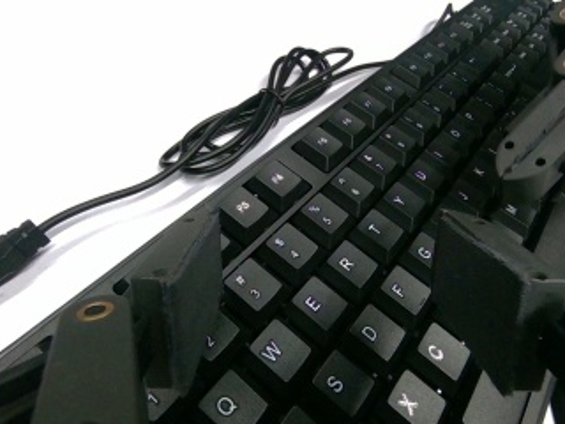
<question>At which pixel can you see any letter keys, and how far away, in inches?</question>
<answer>column 345, row 265, 5.1 inches</answer>
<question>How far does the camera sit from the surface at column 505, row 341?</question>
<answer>About 2.7 inches</answer>
